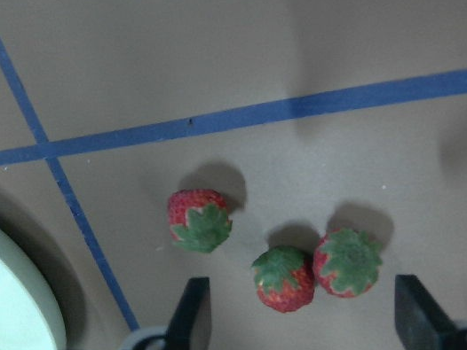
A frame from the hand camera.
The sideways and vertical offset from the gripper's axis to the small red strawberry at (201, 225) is 4.7 cm to the left and 1.4 cm up.
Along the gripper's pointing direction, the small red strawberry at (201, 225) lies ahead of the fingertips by 4.5 cm.
